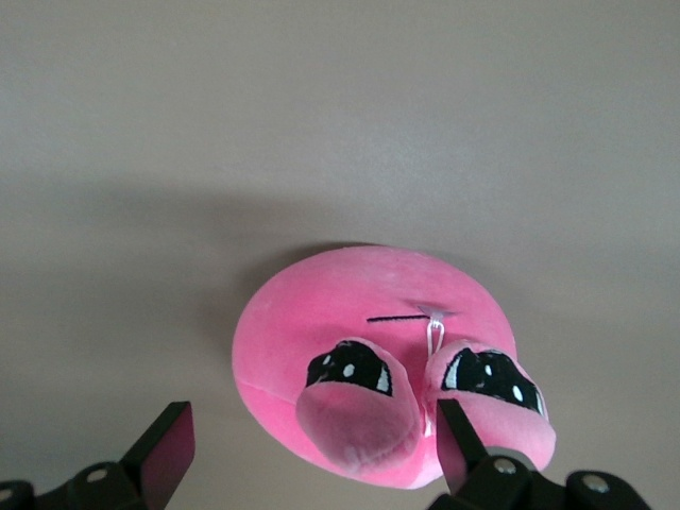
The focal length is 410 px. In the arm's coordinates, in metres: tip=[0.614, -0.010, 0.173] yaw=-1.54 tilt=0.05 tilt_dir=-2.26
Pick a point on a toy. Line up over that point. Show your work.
Toy: at (359, 335)
Going straight down, the gripper lands at: (316, 387)
Offset right in the image ≈ 0.022 m
Offset up in the image ≈ 0.009 m
Image right, in the arm's axes = (cos(yaw), sin(yaw)) = (cos(-1.54), sin(-1.54)) = (0.031, -1.000)
Image up, in the arm's axes = (-sin(yaw), cos(yaw)) = (1.000, 0.031)
Move = offset right * image right + offset up * image up = 0.022 * (0.031, -1.000) + 0.009 * (1.000, 0.031) = (0.010, -0.022) m
Goal = tip + move = (0.614, -0.010) + (0.010, -0.022) = (0.624, -0.032) m
Distance to move = sqrt(0.010^2 + (-0.022)^2) = 0.024 m
Lined up already (within 0.02 m)? 0.024 >= 0.02, so no
